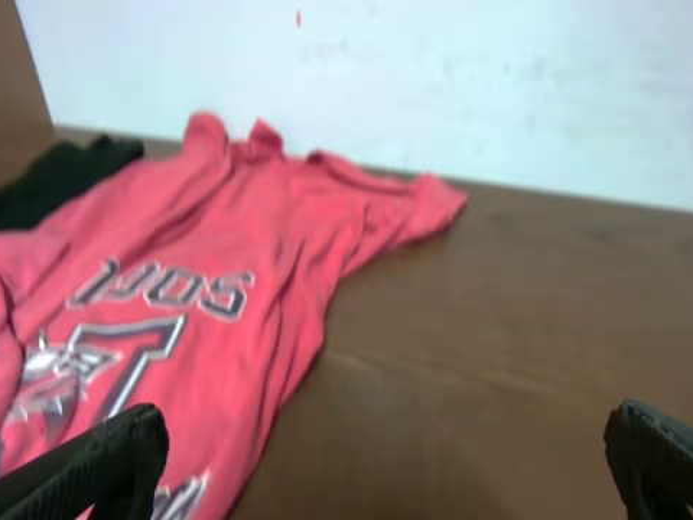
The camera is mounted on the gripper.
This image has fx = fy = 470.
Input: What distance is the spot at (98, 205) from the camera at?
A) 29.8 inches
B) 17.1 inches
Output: B
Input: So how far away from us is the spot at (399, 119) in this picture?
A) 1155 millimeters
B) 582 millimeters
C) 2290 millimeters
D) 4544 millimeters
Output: B
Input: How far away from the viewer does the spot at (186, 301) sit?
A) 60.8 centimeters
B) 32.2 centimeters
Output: B
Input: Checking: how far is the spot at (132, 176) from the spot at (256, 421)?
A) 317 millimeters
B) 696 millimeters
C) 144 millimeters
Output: A
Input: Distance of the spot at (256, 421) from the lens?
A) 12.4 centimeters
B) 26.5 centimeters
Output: B
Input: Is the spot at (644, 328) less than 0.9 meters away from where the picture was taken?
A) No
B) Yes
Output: B
